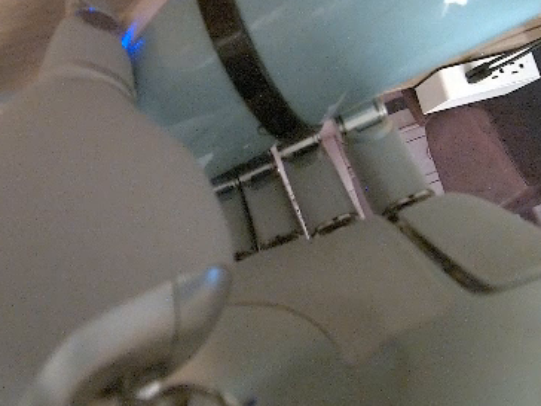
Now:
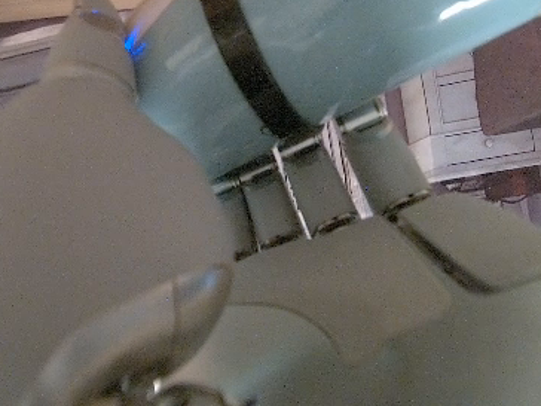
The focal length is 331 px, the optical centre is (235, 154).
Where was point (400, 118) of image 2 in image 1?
hidden
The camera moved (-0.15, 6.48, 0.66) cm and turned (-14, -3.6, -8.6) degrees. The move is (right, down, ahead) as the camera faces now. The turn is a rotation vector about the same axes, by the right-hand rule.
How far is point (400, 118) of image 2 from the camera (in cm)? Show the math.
Same point in image 1: hidden, so can't triangulate
Depth ≈ 48.9 cm
